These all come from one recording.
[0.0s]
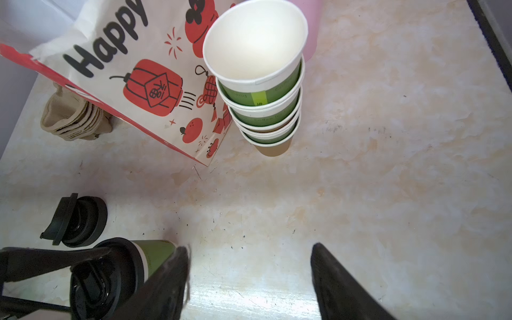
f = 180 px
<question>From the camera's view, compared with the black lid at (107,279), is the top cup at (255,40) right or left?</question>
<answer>right</answer>
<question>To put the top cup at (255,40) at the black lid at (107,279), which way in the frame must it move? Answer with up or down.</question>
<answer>down</answer>
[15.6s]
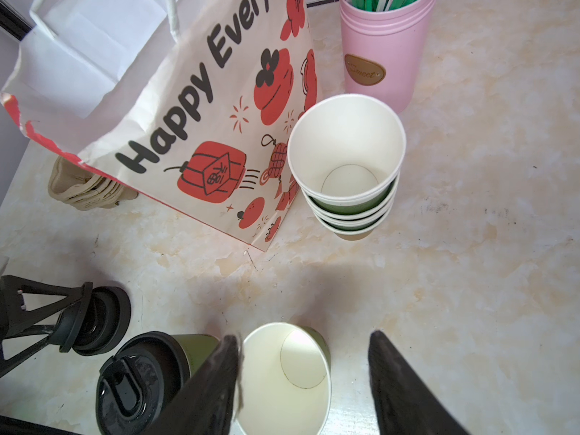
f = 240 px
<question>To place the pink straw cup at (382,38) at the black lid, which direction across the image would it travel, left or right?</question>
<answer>left</answer>
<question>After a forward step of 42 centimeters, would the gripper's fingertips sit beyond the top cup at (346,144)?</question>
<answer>yes</answer>
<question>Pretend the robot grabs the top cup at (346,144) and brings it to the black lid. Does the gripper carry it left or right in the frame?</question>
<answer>left</answer>
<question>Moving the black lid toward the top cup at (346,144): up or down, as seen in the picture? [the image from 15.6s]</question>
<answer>up</answer>
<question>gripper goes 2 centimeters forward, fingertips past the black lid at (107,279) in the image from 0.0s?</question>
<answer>no</answer>
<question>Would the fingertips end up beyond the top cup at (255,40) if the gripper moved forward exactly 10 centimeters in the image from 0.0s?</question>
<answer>no</answer>
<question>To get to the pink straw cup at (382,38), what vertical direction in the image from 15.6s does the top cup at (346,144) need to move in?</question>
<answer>up</answer>
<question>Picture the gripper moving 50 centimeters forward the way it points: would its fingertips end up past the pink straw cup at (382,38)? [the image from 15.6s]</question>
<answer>yes</answer>
